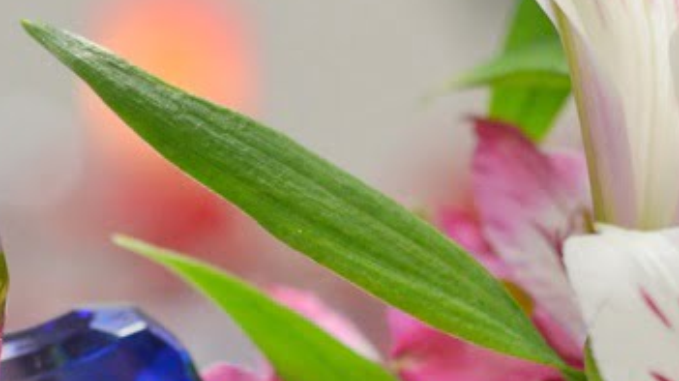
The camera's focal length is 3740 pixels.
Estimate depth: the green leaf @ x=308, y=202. Seen from the camera, the green leaf @ x=308, y=202 lies at a depth of 38.5 cm.
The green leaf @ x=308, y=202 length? End to end, the green leaf @ x=308, y=202 spans about 6.4 cm.
